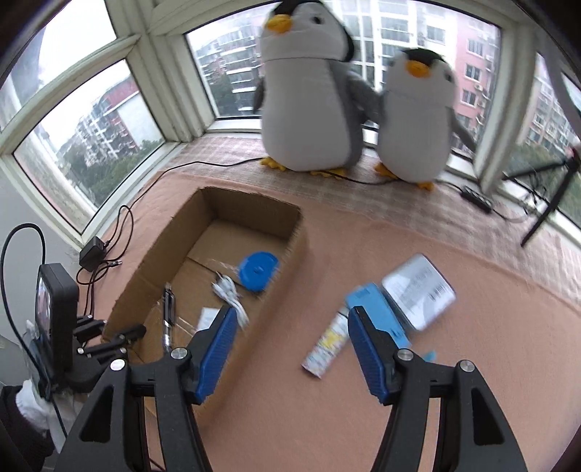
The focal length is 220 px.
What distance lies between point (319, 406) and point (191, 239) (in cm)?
27.4

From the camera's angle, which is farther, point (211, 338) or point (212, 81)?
point (212, 81)

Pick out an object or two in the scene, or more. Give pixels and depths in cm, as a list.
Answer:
- box [250,210]: 28.4 cm
- flat blue pack [378,312]: 20.9 cm
- small packet [326,345]: 21.0 cm
- tape measure [258,271]: 25.4 cm
- white pack [417,290]: 20.8 cm

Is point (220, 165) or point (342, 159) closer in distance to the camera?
point (342, 159)

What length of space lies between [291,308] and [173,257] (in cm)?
17.9

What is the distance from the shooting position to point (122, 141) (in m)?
0.40

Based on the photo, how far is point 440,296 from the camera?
0.20 metres

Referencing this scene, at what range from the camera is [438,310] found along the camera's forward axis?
19.2 centimetres

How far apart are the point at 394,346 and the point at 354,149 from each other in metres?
0.31

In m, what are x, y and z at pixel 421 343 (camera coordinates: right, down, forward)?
(0.140, 0.099, 0.199)

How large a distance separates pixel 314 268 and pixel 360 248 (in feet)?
0.21

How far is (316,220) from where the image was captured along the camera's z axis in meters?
0.31

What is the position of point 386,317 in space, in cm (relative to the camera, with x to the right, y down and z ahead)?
(9.5, 6.5, 20.4)

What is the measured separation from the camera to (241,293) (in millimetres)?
261

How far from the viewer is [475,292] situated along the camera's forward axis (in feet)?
0.69

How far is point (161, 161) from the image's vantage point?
1.639 ft

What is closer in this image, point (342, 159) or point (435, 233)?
point (435, 233)

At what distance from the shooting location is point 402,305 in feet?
0.67
